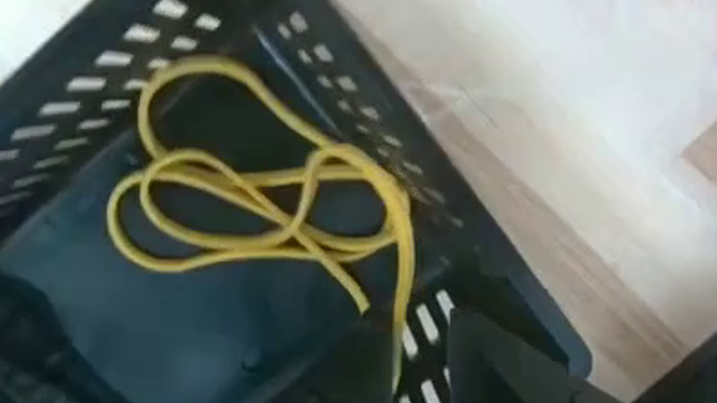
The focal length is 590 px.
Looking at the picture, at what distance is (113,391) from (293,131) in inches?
3.74

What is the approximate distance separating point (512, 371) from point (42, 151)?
0.104 m

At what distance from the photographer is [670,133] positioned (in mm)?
162

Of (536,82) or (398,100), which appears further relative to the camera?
(536,82)

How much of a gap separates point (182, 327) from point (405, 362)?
0.064 metres

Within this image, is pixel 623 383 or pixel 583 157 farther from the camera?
pixel 623 383

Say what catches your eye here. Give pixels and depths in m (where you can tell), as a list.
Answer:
- yellow band (258, 195)
- bin (20, 133): 0.106 m

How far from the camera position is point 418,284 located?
0.165m

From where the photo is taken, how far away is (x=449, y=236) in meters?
0.143

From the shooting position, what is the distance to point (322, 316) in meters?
0.168

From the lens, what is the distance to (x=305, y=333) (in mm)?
170

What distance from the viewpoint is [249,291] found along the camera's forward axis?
6.48 inches

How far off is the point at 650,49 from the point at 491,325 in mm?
100

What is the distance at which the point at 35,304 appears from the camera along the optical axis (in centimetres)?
16.2

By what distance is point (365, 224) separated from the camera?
0.520 ft

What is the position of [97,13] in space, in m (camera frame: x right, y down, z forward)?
(-0.040, -0.029, 0.093)

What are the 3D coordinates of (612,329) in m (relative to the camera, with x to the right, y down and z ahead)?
(0.079, 0.040, 0.181)

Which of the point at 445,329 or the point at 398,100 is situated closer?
the point at 398,100
